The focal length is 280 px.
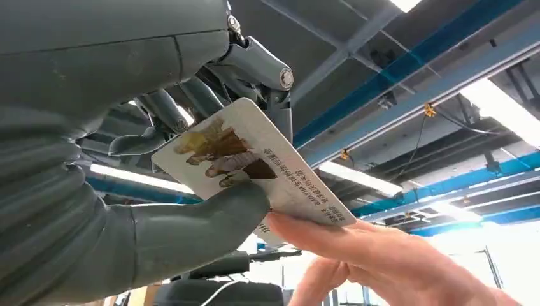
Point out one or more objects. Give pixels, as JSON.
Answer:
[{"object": "card", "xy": [248, 162]}]

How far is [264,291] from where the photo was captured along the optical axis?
0.501 m

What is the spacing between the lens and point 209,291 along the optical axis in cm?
46.3
